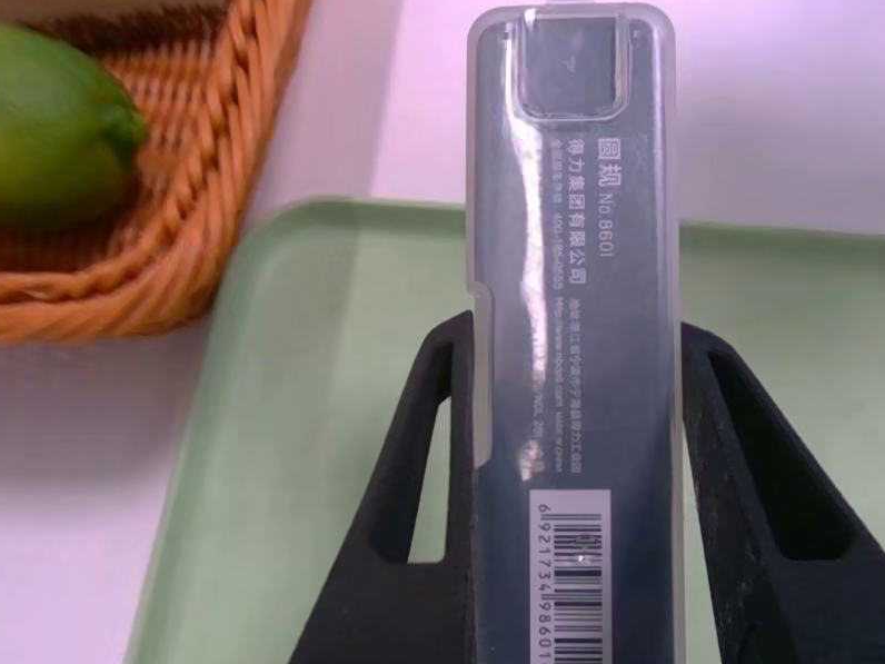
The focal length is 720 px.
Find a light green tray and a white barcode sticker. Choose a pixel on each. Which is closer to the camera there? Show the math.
Light green tray: pixel (851, 315), depth ≈ 25.5 cm
White barcode sticker: pixel (569, 571), depth ≈ 14.6 cm
Comparison: 14.6 < 25.5
Closer to the camera: white barcode sticker
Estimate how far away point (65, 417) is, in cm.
24.9
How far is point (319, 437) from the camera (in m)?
0.243
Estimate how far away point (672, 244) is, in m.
0.157
